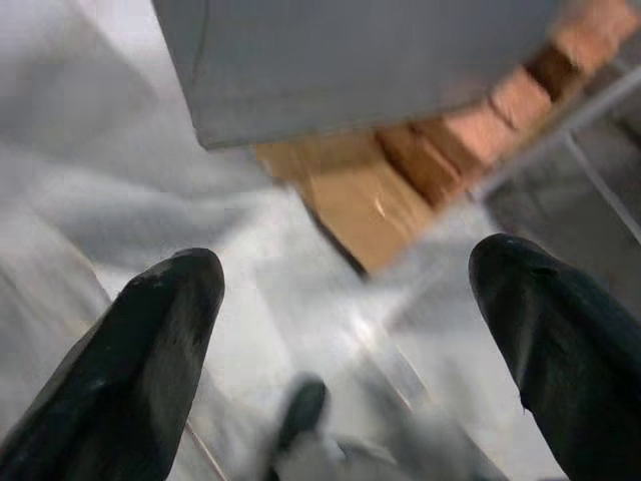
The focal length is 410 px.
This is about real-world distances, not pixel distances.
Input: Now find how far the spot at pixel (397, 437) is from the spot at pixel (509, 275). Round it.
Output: Close to 26 inches.
